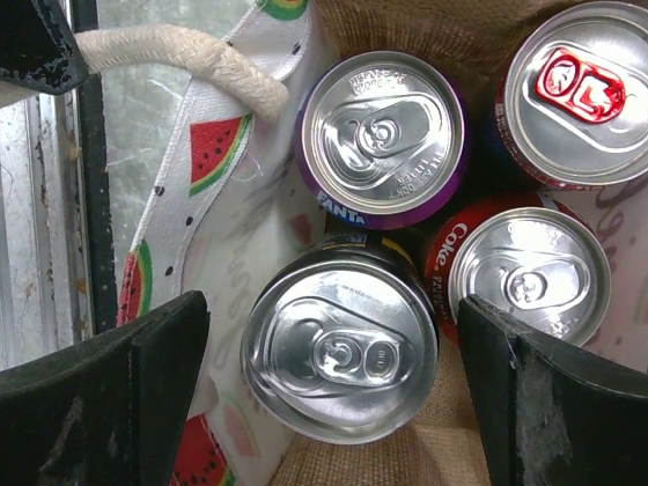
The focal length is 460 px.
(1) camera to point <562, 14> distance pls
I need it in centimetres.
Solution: Around 12.0 centimetres.
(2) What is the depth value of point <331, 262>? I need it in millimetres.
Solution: Its depth is about 128 millimetres.
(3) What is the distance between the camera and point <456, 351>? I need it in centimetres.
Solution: It's 25.4 centimetres away.
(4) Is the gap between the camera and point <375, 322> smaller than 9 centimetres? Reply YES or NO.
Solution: NO
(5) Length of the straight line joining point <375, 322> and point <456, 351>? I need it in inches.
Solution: The distance is about 5.8 inches.
